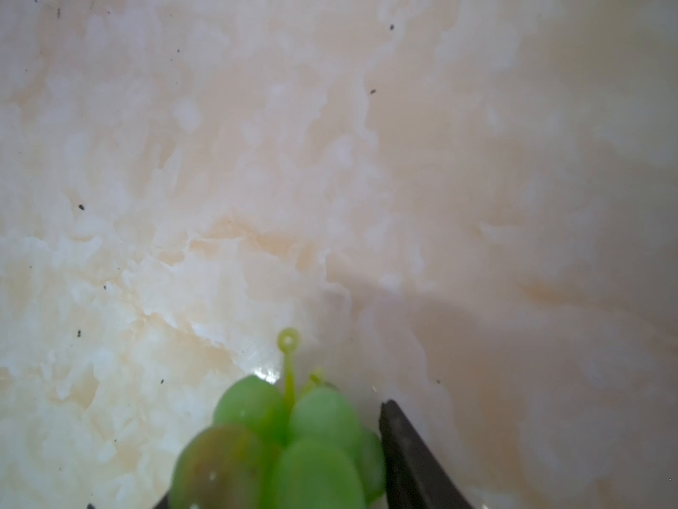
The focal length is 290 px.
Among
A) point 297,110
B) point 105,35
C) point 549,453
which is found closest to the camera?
point 549,453

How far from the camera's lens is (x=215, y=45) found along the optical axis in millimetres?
127

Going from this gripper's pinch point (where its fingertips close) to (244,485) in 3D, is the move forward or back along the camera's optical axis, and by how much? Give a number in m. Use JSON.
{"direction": "back", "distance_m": 0.036}

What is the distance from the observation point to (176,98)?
0.129 metres

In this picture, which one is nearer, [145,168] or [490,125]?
[490,125]

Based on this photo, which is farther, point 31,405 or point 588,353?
point 31,405

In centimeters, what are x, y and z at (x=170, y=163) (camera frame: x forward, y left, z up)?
(12.7, 7.9, 4.0)

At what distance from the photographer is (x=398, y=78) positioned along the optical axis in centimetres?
10.9

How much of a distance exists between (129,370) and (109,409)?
2.1 cm

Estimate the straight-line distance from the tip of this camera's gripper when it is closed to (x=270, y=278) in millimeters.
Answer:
49

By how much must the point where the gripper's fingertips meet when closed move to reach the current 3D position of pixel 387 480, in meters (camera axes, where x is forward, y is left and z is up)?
(-0.009, -0.024, -0.011)

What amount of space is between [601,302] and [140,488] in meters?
0.188

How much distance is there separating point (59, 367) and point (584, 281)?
22.5 centimetres

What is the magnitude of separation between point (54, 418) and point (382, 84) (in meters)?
0.212

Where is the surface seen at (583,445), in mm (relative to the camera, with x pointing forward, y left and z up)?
(92, -72, -53)

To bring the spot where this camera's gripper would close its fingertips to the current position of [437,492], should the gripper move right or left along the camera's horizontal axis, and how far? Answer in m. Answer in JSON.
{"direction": "right", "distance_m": 0.031}

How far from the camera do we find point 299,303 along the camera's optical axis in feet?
0.363

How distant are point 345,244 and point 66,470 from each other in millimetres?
171

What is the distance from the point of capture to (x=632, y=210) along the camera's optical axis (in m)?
0.094

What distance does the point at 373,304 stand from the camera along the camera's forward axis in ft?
0.346

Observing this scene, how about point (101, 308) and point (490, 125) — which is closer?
point (490, 125)

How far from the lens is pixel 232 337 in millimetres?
115

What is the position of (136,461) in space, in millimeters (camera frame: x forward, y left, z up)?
(120, 92, -87)

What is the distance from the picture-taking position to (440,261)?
0.336 feet

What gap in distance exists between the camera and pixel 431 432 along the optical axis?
0.099m

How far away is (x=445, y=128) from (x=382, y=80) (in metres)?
0.030

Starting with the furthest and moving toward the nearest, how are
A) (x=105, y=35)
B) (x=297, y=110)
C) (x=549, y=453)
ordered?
(x=105, y=35) > (x=297, y=110) > (x=549, y=453)
